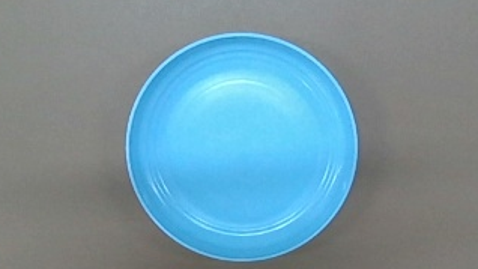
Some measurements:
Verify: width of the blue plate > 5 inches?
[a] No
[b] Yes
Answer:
[b] Yes
